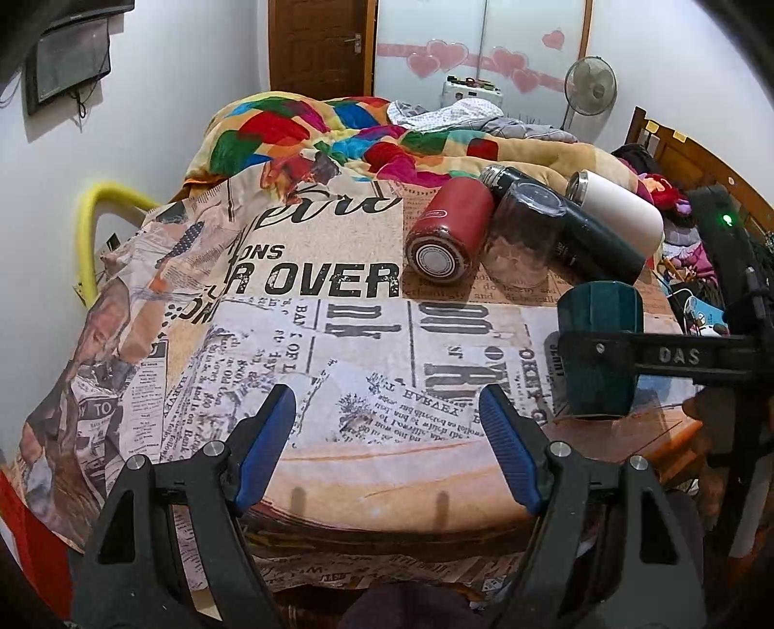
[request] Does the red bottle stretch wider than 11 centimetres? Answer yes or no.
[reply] No
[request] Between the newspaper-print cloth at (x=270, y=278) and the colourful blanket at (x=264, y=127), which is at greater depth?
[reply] colourful blanket
